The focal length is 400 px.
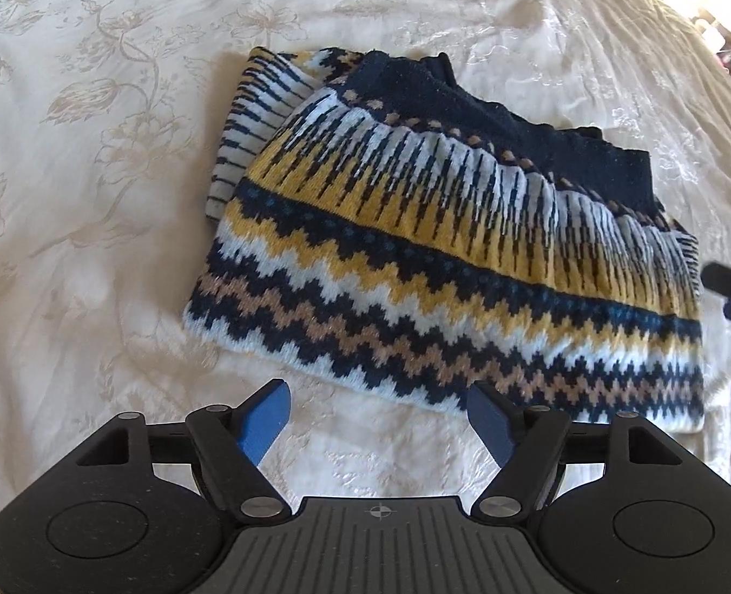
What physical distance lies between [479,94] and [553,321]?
8.29 inches

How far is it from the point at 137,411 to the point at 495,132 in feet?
0.963

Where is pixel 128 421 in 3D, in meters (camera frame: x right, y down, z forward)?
(-0.060, 0.031, 0.085)

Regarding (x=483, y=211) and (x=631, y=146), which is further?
(x=631, y=146)

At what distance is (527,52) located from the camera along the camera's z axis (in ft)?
1.170

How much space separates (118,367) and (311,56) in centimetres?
25.2

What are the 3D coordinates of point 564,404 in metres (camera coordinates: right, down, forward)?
(0.118, 0.064, 0.213)

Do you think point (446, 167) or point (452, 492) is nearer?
point (452, 492)

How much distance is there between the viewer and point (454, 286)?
0.707 feet

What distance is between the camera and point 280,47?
268mm

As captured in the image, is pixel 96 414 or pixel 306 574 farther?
pixel 96 414

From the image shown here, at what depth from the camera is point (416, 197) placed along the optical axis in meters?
0.228

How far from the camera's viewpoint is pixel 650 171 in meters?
0.317

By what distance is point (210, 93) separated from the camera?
23.9cm

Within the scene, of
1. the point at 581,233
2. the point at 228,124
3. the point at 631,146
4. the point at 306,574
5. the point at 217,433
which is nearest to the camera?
the point at 306,574

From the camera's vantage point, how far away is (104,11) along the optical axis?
0.790 feet

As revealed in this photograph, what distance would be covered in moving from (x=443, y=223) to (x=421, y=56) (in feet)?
0.603

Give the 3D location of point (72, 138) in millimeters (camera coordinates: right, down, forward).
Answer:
(-196, -105, 200)

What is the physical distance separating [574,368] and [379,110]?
0.687 ft

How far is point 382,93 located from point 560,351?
209 mm

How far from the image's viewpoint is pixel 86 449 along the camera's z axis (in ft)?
0.235

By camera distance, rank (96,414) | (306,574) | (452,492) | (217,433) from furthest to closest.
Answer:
(452,492) > (96,414) > (217,433) > (306,574)

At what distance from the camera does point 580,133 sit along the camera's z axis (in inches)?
12.66
